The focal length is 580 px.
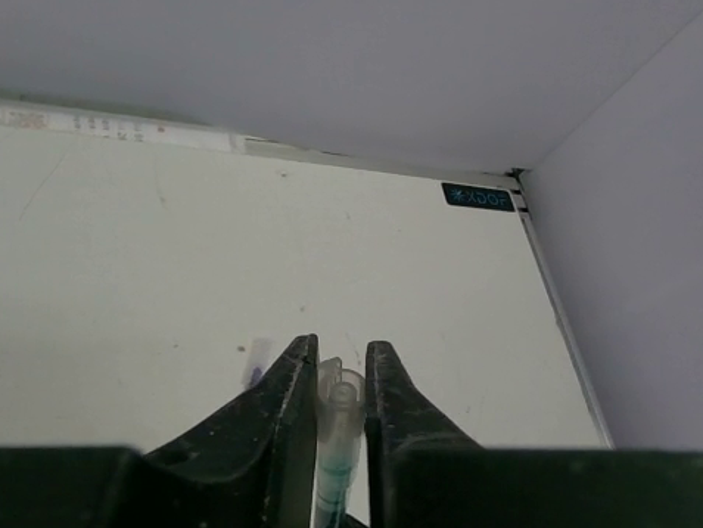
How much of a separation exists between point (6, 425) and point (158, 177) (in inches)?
10.07

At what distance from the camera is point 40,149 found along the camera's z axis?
1.719ft

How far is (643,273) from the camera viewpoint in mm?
653

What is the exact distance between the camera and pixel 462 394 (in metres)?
0.574

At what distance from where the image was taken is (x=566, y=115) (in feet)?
2.377

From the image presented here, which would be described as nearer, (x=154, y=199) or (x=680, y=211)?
(x=154, y=199)

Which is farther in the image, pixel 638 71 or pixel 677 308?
pixel 638 71

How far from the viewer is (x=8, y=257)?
46.6 cm

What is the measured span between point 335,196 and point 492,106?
22.2cm

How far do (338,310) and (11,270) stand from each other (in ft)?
0.920

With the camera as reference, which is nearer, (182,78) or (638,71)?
(182,78)

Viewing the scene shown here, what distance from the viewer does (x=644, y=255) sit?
0.653 metres

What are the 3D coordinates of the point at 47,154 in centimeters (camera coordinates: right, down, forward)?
(-27.1, -9.7, 52.4)

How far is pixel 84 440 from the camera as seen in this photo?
42.2 centimetres

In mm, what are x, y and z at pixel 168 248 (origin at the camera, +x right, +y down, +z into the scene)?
(-165, -13, 527)

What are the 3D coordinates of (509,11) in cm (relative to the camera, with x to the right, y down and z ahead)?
(15.4, -24.7, 56.9)

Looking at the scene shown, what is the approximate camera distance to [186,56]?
0.557m

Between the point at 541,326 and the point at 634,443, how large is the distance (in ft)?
0.558

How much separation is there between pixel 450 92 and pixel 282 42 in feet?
0.666

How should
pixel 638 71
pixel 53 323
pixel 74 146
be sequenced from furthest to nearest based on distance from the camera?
1. pixel 638 71
2. pixel 74 146
3. pixel 53 323

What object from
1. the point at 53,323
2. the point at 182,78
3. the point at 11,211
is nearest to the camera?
the point at 53,323

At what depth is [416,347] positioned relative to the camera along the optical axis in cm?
58.2

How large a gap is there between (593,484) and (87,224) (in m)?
0.534
